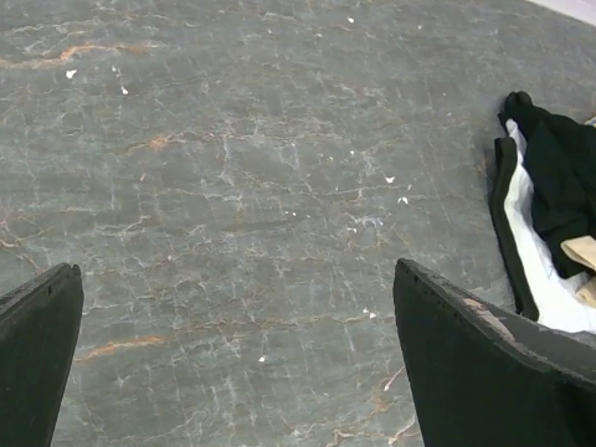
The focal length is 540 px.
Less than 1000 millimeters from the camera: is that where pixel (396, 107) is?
yes
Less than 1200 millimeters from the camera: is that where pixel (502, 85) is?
yes
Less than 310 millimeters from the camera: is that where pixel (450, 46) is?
no
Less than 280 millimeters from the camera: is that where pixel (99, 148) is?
no
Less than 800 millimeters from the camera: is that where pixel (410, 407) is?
yes
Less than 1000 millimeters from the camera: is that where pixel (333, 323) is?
yes
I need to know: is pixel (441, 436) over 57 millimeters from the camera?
yes
